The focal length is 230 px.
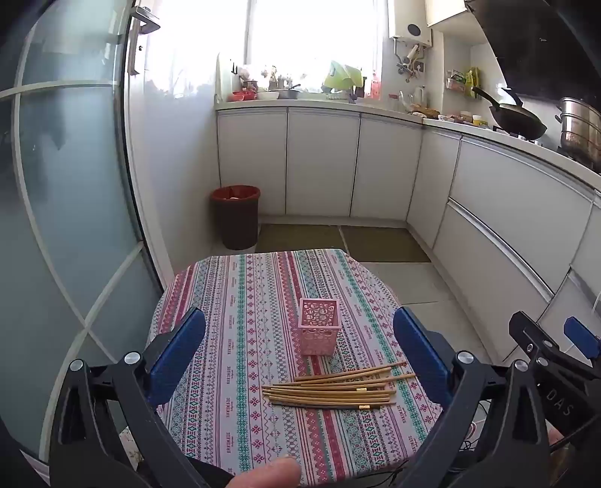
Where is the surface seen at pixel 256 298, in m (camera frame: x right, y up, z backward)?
(-0.113, -0.137, -0.580)

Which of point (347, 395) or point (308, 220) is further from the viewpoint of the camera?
point (308, 220)

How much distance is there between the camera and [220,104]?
3.405 ft

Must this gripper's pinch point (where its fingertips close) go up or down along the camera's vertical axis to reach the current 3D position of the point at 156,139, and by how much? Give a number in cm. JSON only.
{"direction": "up", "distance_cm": 36.9}

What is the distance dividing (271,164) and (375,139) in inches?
24.44

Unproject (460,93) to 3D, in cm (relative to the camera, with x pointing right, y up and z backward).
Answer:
(115.7, 110.1, -109.3)

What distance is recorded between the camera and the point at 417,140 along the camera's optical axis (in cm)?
116.0

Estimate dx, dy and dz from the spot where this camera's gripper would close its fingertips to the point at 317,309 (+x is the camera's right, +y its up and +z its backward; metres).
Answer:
(0.034, -0.095, -0.327)

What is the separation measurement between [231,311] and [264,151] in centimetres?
96.9

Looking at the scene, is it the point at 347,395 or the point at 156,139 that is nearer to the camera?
the point at 347,395

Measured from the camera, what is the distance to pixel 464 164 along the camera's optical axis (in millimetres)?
805

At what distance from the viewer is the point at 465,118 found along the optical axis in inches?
45.00

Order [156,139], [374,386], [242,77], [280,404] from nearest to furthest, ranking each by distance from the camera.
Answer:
[280,404], [374,386], [156,139], [242,77]

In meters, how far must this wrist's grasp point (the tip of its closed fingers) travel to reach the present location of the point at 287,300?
0.464

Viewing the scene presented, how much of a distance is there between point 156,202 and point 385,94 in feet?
5.733

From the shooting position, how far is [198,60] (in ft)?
2.294

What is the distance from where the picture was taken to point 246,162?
1246mm

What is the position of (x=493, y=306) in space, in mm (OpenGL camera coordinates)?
(734, -235, -630)

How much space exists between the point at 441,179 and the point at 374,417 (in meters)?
1.122

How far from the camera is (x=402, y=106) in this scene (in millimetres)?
1378

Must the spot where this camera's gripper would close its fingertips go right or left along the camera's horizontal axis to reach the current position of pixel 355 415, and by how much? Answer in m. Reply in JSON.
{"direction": "right", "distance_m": 0.099}

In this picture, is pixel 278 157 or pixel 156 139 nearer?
pixel 156 139

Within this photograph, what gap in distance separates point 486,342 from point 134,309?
1174 millimetres

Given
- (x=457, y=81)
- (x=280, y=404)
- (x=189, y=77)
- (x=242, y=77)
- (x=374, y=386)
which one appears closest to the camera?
(x=280, y=404)

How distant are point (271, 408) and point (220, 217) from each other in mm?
984

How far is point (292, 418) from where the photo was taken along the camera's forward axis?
0.321 metres

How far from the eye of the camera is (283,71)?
1.428 meters
